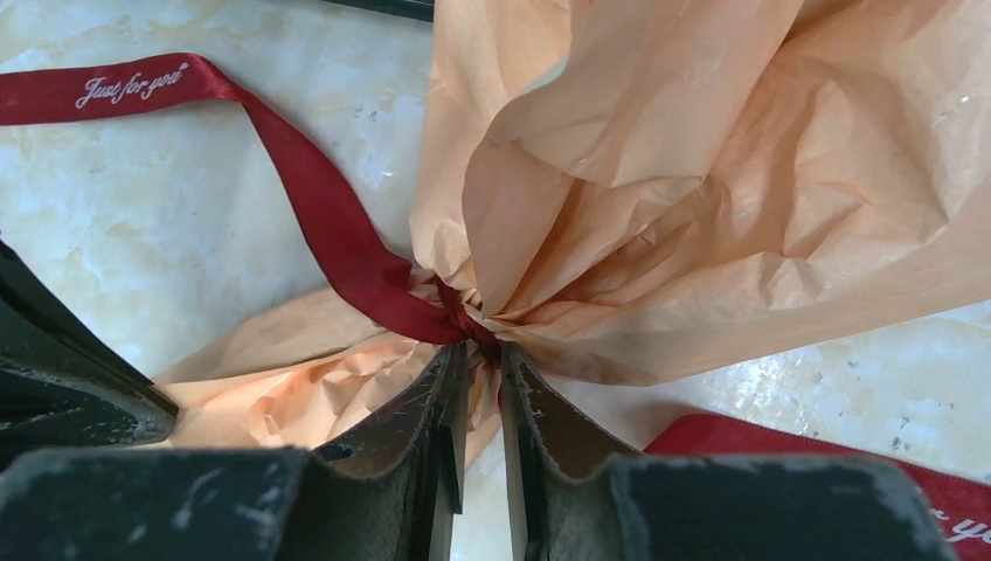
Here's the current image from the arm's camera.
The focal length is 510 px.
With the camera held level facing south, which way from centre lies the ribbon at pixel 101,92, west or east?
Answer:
east
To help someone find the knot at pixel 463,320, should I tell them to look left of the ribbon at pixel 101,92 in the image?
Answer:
no
